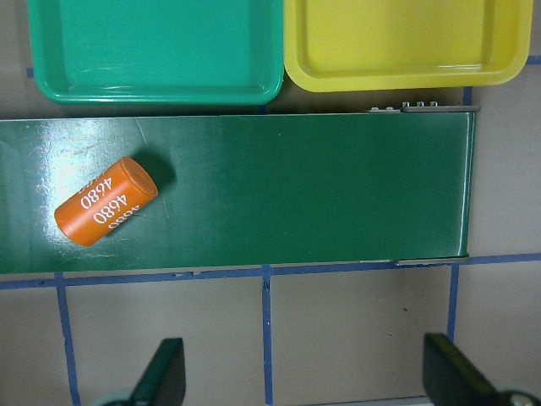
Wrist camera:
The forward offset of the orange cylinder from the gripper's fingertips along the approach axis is 19.6 centimetres.
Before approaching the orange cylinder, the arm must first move 14.4 centimetres left and 5.0 centimetres up.
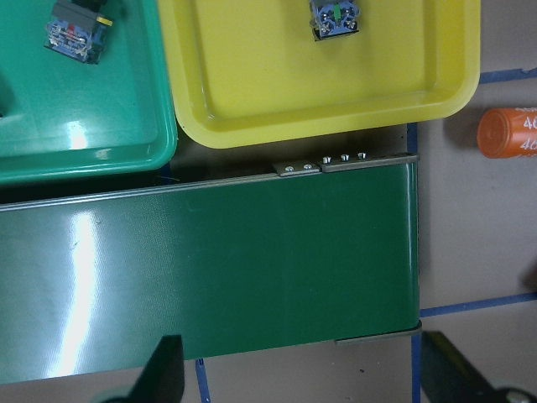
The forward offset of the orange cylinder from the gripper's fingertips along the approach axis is 18.7 centimetres.
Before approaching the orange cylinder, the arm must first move 19.2 centimetres right and 10.0 centimetres up.
